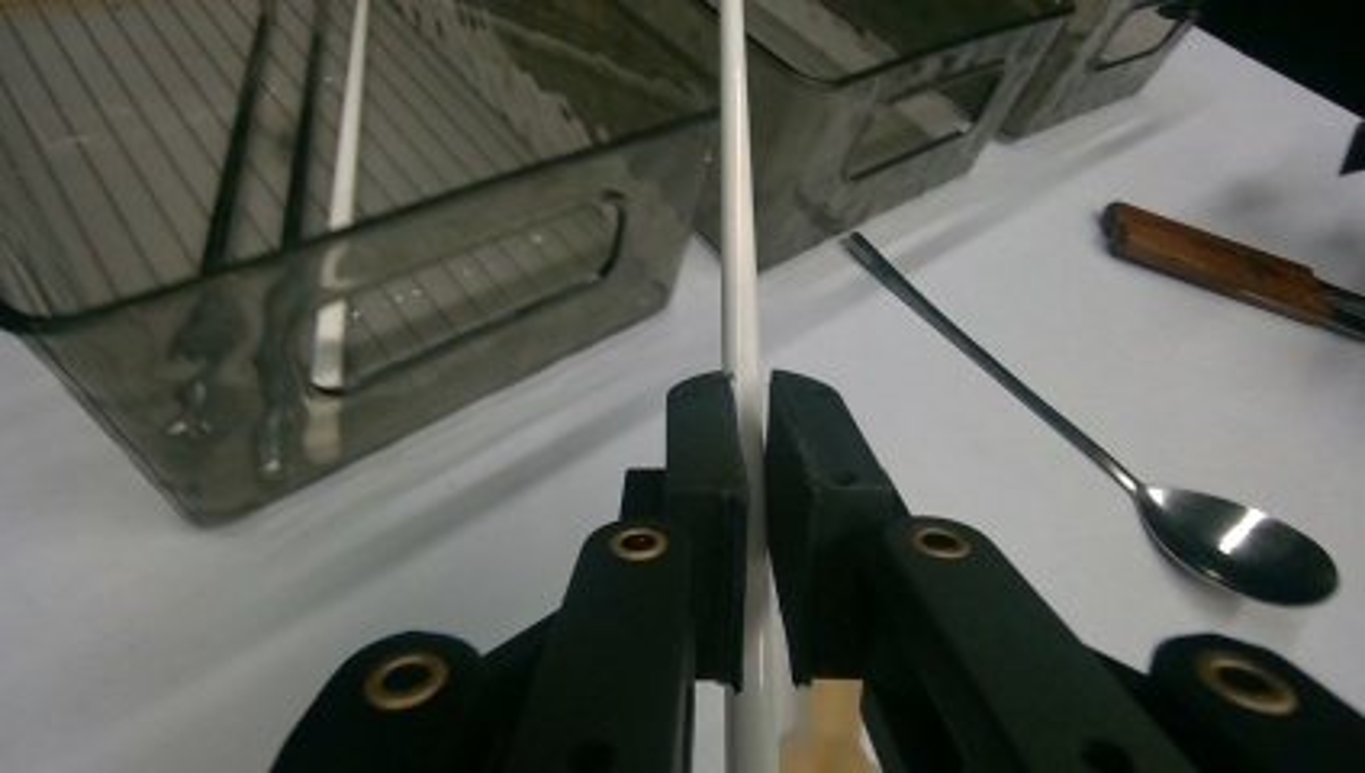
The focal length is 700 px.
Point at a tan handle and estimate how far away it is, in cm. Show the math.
Pixel: (1157, 243)
Edges: (1103, 223), (1328, 302)
Span in the image = √((1328 - 1103)² + (302 - 223)²) = 238 px
Real span ≈ 10.3 cm
Depth = focal length · real span / span in the image = 700 · 10.3 / 238 = 30.3 cm
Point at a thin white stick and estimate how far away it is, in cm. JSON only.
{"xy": [751, 703], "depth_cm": 8.5}
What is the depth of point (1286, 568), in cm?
20.6
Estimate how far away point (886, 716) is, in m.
0.068
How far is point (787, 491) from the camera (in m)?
0.084
